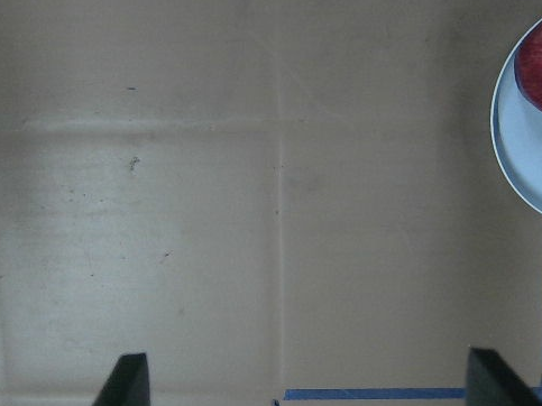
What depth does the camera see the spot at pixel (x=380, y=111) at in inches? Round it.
roughly 17 inches
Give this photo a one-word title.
Workspace
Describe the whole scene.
A mostly empty, creased brownish-grey surface with small dark marks is seen from above. At the right edge, a pale round dish holding something red is partly in view, and a strip of blue runs along the bottom. Two dark gripper tips show at the lower edge.
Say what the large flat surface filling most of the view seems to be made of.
Cardboard or brown paper
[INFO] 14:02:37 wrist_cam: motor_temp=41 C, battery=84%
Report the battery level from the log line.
84%
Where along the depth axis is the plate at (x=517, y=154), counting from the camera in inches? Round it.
roughly 17 inches
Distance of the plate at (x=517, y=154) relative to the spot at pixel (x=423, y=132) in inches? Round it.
roughly 3 inches
